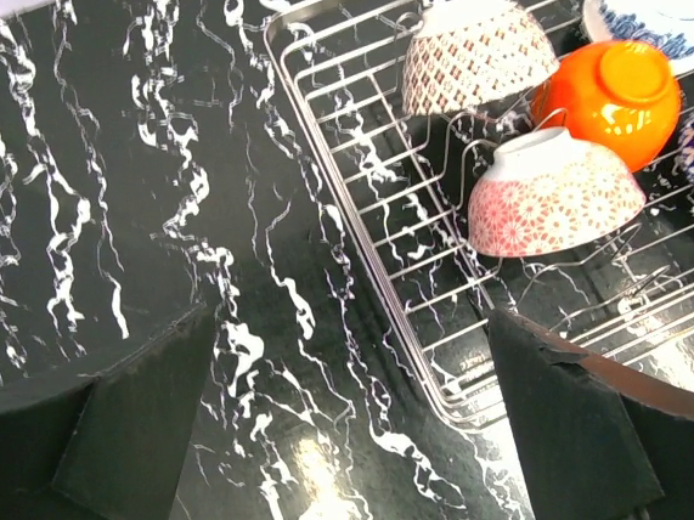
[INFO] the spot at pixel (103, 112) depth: 45.1 centimetres
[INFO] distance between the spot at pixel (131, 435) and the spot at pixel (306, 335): 29.1 centimetres
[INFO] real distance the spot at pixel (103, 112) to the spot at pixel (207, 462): 33.2 centimetres
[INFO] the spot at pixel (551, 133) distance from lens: 31.1 centimetres
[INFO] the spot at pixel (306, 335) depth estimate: 38.5 centimetres
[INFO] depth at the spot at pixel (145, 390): 10.1 centimetres
